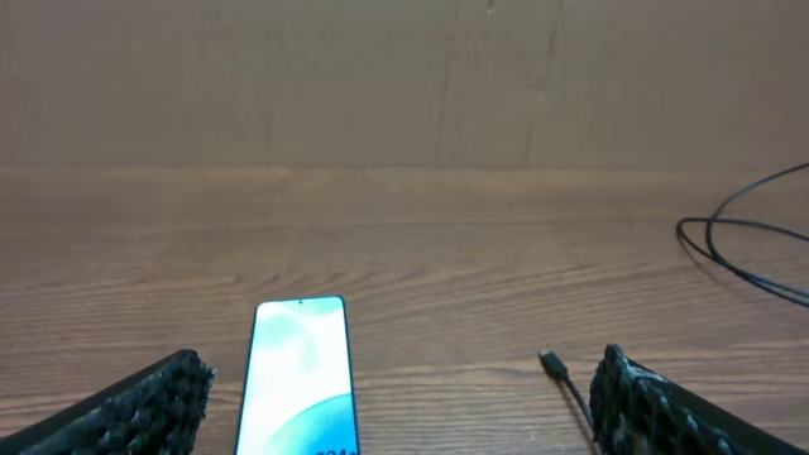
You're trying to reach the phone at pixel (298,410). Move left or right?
Left
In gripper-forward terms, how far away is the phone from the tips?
12.0 cm
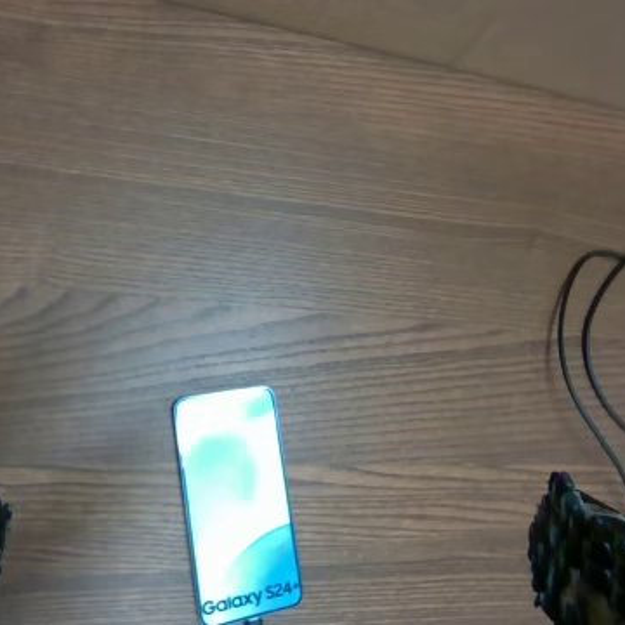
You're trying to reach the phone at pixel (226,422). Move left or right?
Left
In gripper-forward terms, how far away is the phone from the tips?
26.5 cm
